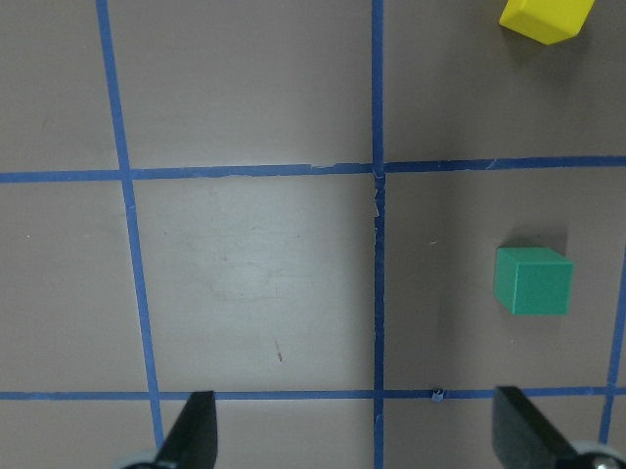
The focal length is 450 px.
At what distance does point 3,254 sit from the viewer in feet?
1.50

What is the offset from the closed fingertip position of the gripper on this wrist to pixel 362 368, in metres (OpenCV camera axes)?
(0.036, 0.081, 0.314)

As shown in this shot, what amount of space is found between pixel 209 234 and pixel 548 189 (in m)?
0.32

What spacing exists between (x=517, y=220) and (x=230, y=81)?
0.973 ft

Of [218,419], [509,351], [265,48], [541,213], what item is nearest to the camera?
[265,48]

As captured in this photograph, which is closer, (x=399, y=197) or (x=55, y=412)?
(x=399, y=197)

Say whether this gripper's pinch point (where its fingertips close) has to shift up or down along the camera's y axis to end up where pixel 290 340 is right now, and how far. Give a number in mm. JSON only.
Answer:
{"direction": "down", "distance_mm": 50}

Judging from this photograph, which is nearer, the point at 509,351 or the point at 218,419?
the point at 509,351

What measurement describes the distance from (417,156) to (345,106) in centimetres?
8.1

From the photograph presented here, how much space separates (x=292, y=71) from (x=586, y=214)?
0.30 meters

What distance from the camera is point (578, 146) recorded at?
0.41 m

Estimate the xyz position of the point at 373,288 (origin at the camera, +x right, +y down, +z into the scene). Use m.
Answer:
(0.057, 0.052, 0.452)

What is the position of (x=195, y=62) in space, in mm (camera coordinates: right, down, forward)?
(-107, -156, 405)

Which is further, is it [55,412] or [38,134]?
[55,412]

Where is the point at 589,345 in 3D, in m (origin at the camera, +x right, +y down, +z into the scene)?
(0.278, 0.111, 0.460)

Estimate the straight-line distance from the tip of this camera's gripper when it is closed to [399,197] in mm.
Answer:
292

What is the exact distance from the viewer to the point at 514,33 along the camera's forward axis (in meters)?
0.39

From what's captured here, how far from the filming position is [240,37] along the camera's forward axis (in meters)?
0.40

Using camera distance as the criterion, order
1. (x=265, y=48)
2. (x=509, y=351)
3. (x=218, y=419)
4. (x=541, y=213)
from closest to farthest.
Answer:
1. (x=265, y=48)
2. (x=541, y=213)
3. (x=509, y=351)
4. (x=218, y=419)

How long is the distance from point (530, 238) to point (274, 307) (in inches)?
10.19

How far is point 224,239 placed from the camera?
1.459 feet

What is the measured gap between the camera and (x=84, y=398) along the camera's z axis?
0.49 m

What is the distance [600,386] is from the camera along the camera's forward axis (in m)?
0.47

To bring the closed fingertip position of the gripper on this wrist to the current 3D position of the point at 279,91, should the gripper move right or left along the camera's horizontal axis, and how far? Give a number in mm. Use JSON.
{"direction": "left", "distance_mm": 45}

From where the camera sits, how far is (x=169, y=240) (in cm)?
44.7

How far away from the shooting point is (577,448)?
0.49 metres

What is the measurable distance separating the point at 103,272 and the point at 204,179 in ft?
0.47
